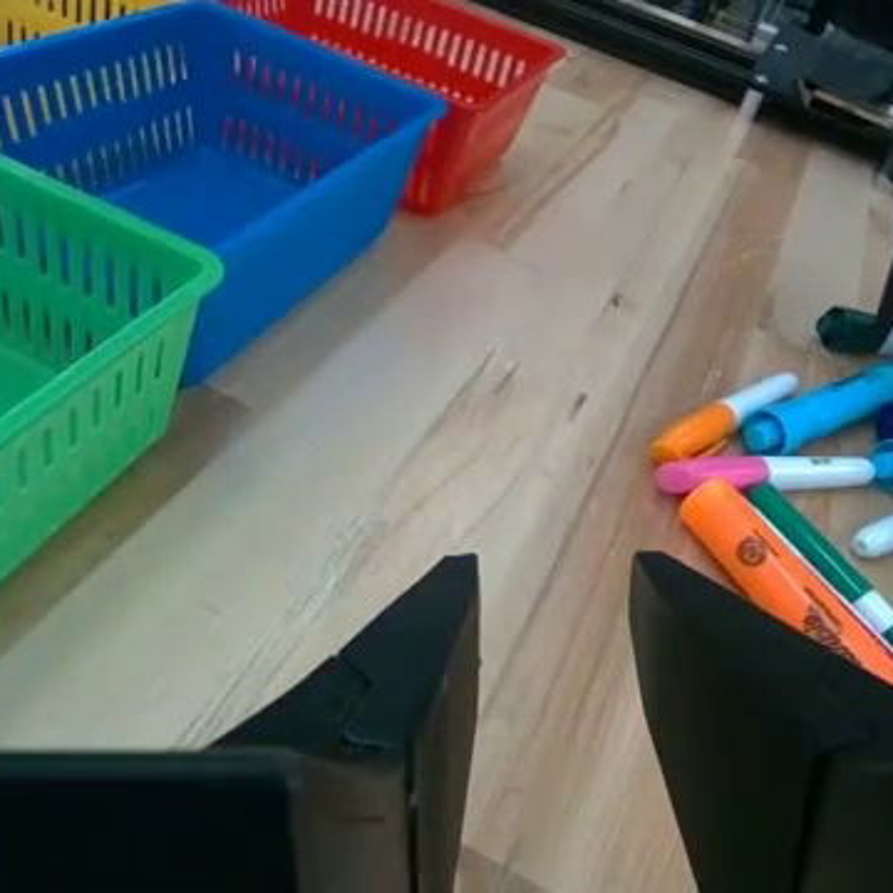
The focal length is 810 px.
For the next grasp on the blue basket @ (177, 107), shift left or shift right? left
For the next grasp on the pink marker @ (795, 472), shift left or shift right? right
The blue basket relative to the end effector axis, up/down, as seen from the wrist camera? 7.7 cm up
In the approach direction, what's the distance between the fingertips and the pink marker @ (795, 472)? 15.5 cm
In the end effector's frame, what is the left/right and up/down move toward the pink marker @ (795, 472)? 9.2 cm right / 4.2 cm down
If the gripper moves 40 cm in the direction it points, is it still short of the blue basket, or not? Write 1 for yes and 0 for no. 0
